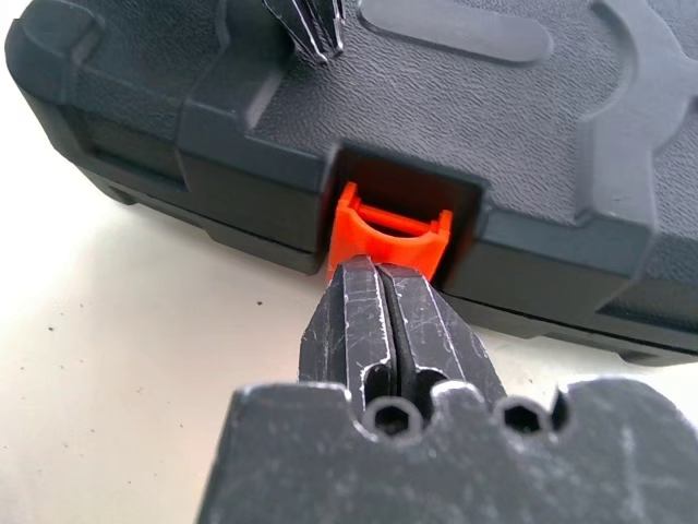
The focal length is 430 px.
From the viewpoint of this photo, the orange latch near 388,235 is 0.093 metres away.
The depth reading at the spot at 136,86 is 0.106 metres.
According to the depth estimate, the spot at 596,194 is 0.095 metres from the camera.
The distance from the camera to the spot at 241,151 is 0.100 metres.
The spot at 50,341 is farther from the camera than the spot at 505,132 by 0.035 metres.
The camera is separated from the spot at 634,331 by 0.109 metres.
